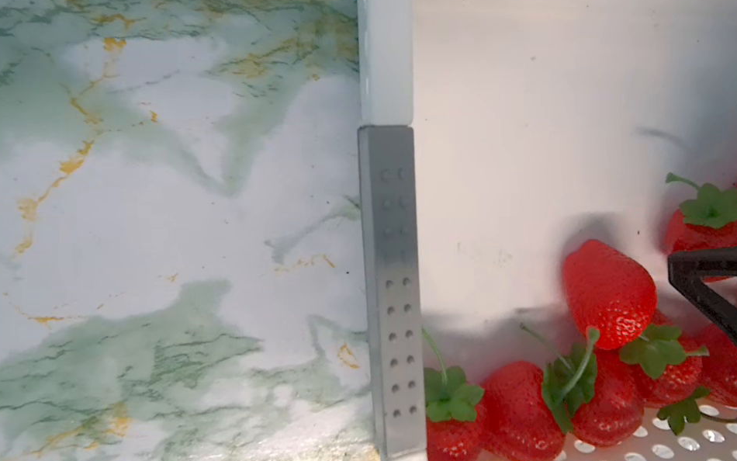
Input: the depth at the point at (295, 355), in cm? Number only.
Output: 21.5
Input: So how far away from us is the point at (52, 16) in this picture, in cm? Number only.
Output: 17.6
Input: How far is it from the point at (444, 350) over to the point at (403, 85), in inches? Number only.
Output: 5.3
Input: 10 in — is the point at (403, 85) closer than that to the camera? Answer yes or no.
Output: yes
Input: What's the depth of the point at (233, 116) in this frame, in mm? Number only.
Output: 194
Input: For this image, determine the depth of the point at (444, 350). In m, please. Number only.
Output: 0.229
